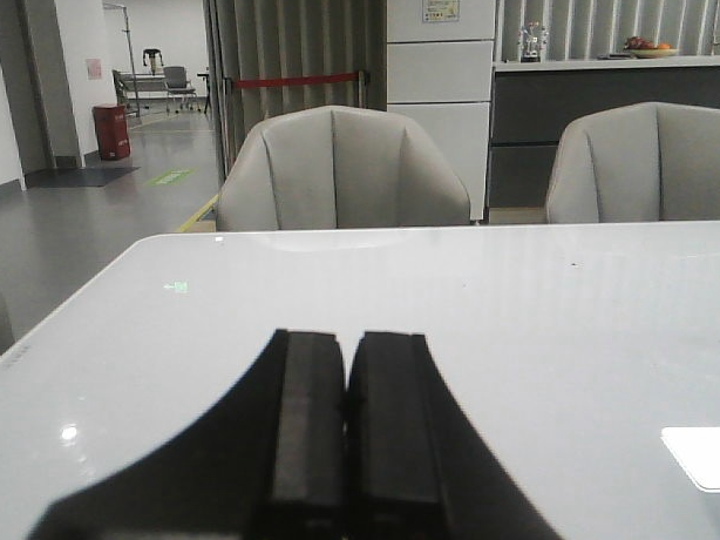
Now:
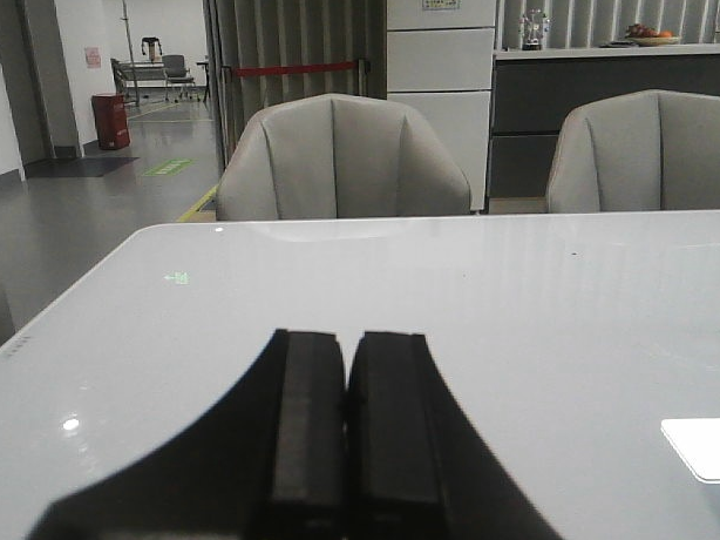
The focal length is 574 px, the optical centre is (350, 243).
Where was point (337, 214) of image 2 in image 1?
[336, 224]
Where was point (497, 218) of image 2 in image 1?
[497, 229]
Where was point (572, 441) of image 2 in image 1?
[572, 452]
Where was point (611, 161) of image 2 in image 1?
[610, 172]
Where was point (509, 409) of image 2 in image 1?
[509, 419]
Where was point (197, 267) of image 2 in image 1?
[197, 276]
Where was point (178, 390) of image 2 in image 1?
[178, 399]
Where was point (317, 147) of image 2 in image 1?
[317, 157]
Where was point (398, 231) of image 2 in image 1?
[397, 241]
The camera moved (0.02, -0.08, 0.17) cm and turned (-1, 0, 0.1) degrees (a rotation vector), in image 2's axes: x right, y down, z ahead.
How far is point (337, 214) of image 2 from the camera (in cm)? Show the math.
Same point in image 1: (336, 224)
Lens distortion: small
Corrected for the turn = (336, 224) rotated by (1, 0, -0.1) degrees = (336, 214)
Shift in x = 336 - 337 = -1 px, too small to triangulate
Estimated depth ≈ 118.0 cm
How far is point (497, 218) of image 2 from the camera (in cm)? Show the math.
Same point in image 1: (497, 229)
Lens distortion: small
Corrected for the turn = (497, 229) rotated by (1, 0, -0.1) degrees = (497, 219)
Shift in y = 219 - 218 = 1 px, too small to triangulate
Estimated depth ≈ 87.9 cm
